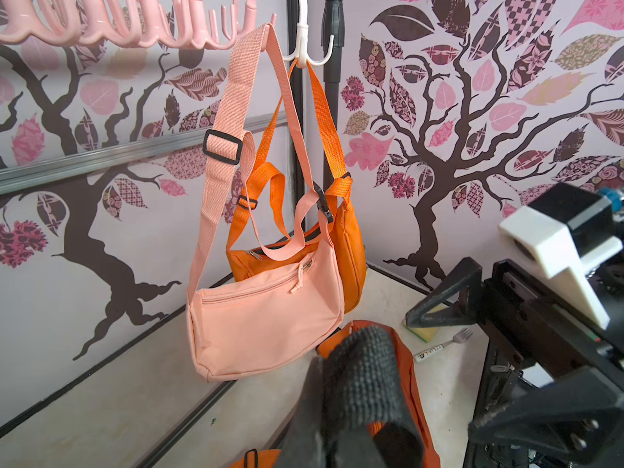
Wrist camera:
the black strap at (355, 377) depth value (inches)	3.0
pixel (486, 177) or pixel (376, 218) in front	pixel (486, 177)
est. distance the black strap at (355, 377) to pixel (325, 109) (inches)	14.0
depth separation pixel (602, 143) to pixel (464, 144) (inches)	6.2
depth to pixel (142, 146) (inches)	22.4
